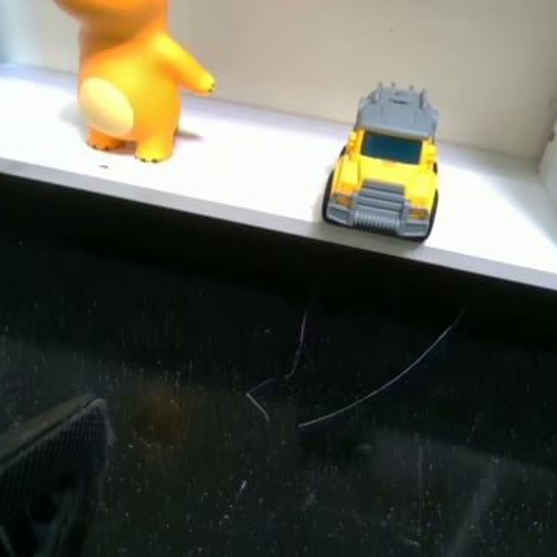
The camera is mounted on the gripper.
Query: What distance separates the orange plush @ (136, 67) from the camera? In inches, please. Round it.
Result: Approximately 12 in.
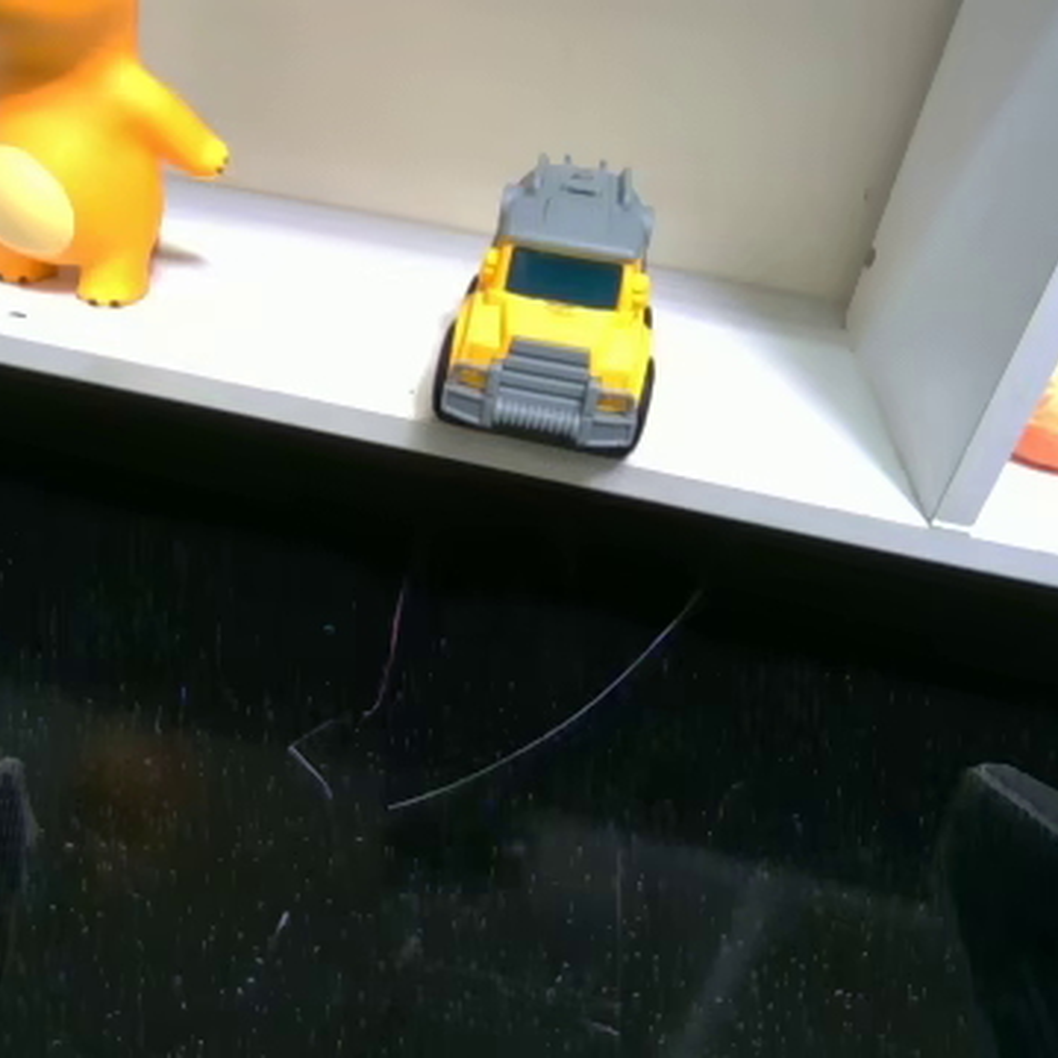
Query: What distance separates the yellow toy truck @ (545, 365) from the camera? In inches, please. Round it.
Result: Approximately 10 in.
